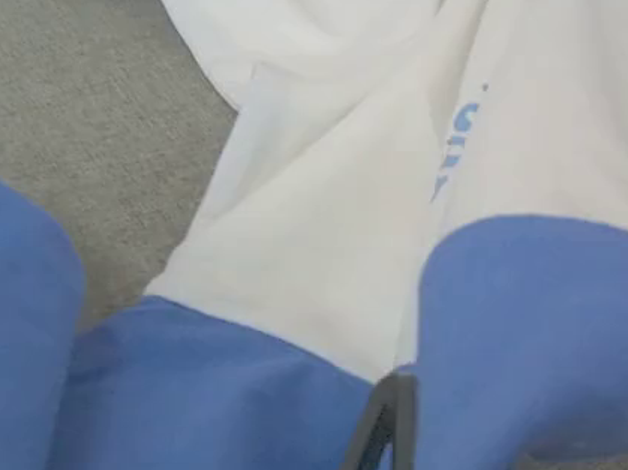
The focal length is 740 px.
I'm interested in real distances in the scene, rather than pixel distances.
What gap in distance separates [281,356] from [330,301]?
0.83 inches

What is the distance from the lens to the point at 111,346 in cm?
16.0

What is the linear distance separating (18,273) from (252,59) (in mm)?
120

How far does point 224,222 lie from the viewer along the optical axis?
0.185 metres

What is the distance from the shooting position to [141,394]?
15.0cm

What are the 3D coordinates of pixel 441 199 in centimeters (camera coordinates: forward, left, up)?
(18.4, -3.2, 0.9)

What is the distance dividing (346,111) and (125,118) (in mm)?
66

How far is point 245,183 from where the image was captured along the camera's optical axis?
0.195 m

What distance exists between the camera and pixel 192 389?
0.149 meters

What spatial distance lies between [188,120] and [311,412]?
0.112 meters

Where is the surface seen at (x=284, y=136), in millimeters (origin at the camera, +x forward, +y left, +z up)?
(204, 7, 26)

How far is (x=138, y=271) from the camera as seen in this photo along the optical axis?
0.189m

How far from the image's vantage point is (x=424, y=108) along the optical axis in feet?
0.676

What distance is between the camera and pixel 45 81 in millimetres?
245
